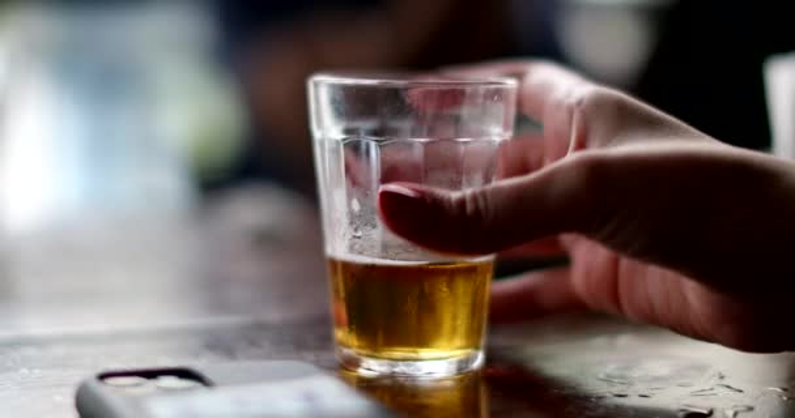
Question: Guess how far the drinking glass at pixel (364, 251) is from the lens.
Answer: It's 50.3 centimetres away.

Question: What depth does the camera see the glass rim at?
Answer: Looks like 55.0 centimetres.

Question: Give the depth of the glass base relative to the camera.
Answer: Its depth is about 50.7 centimetres.

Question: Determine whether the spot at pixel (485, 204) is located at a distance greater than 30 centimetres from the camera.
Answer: Yep

